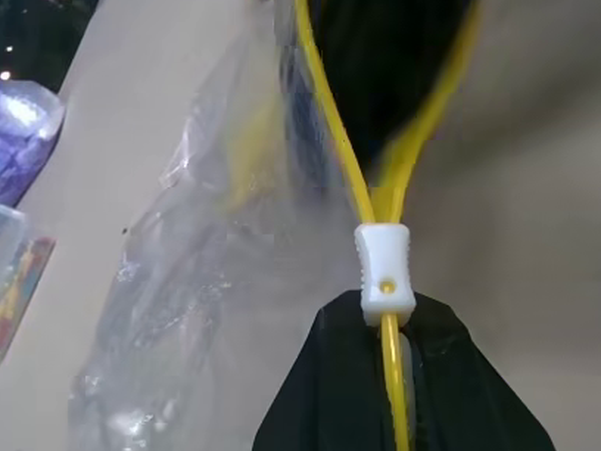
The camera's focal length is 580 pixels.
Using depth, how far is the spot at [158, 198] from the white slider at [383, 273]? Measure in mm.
Best guess: 208 millimetres.
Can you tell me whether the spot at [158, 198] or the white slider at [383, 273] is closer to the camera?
The white slider at [383, 273] is nearer the lens.
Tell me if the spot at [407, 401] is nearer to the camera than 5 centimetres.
no
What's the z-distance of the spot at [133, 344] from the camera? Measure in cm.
It's roughly 21.9 centimetres from the lens.
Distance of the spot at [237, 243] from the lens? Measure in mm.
I'd estimate 198 millimetres.
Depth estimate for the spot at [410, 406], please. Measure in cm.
Approximately 7.2 centimetres.
